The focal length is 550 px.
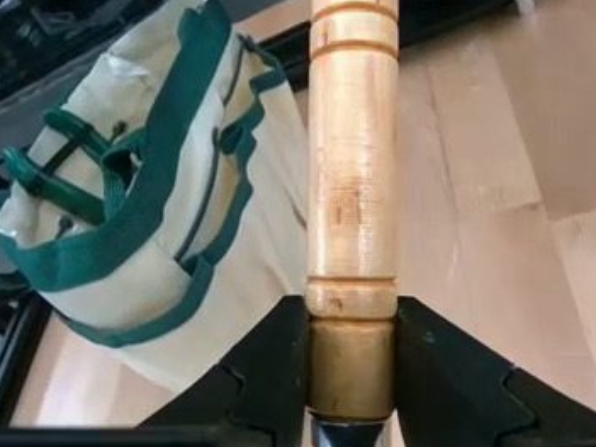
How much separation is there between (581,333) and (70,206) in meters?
0.256

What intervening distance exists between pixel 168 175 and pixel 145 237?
0.100 ft

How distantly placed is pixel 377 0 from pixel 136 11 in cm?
288.0

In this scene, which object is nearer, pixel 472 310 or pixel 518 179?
pixel 472 310

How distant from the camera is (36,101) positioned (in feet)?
11.432

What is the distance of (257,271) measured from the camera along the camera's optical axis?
26.6 cm

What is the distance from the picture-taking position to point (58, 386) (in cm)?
40.3

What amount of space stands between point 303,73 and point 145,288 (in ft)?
1.023

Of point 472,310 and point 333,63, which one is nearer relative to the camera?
point 333,63

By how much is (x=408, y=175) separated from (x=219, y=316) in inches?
6.86

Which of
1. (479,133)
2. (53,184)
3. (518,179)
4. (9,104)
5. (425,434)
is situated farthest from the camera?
(9,104)

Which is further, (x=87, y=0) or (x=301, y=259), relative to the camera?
(x=87, y=0)

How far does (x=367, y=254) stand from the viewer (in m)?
0.096

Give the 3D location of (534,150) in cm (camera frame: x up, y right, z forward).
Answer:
(4.3, 13.9, 32.4)

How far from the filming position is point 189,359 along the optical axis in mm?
253

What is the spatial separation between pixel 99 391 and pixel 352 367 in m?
0.336

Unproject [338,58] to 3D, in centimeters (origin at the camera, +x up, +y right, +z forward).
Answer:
(3.0, 0.7, 10.0)

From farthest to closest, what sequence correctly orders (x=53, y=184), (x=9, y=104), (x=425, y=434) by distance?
1. (x=9, y=104)
2. (x=53, y=184)
3. (x=425, y=434)

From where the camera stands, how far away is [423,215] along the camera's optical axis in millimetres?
336

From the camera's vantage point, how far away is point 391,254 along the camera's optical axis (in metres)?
0.098

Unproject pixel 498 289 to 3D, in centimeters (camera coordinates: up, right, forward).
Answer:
(-3.4, 10.3, 28.2)

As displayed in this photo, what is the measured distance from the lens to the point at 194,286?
0.752 feet

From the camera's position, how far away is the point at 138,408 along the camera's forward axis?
353mm
